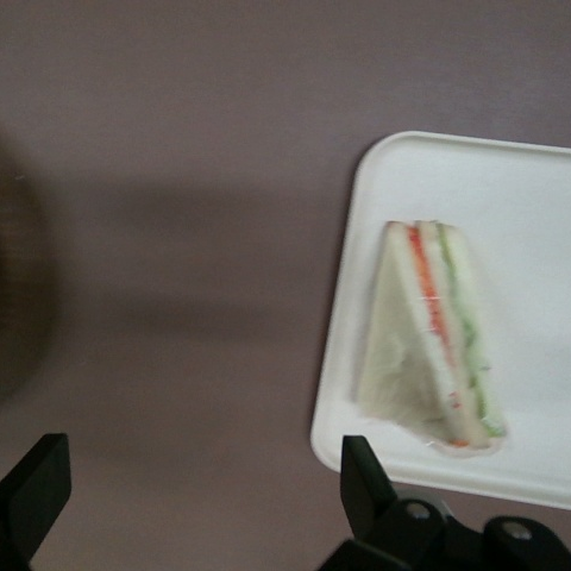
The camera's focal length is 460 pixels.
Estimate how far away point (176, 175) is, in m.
0.334
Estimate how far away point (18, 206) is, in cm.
35.3
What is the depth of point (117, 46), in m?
0.313
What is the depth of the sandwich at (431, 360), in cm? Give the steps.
Actual size ≈ 14.6 cm
Edge pixels: (431, 221), (431, 438)
Size in the image = 438 - 221 = 217 px
Depth = focal length · actual size / size in the image = 460 · 14.6 / 217 = 30.9 cm
